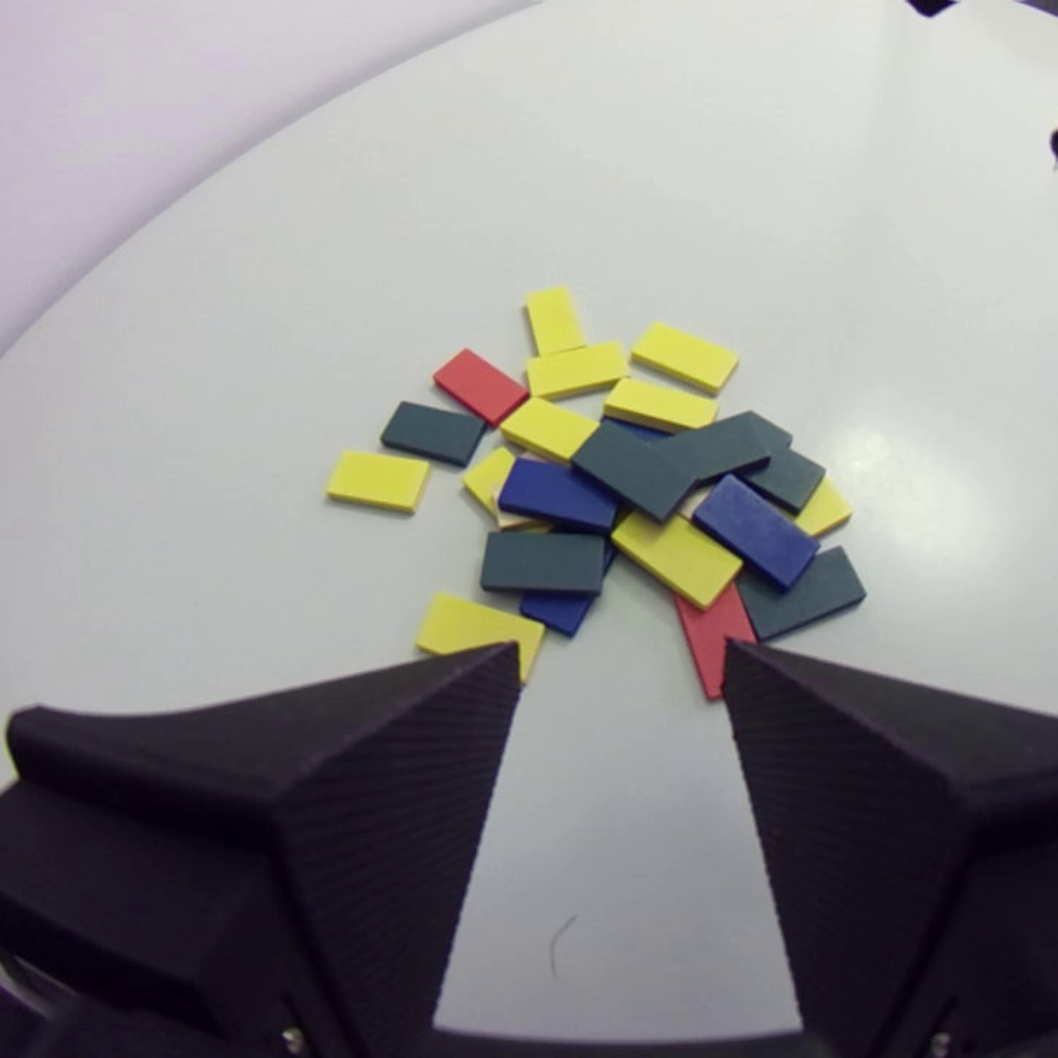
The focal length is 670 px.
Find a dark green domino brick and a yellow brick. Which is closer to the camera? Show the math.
Dark green domino brick: pixel (426, 431), depth ≈ 26.9 cm
Yellow brick: pixel (681, 556), depth ≈ 22.6 cm
Depths: 22.6 < 26.9
Closer: yellow brick
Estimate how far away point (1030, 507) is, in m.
0.234
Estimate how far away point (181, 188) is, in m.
0.434
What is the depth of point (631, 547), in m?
0.229
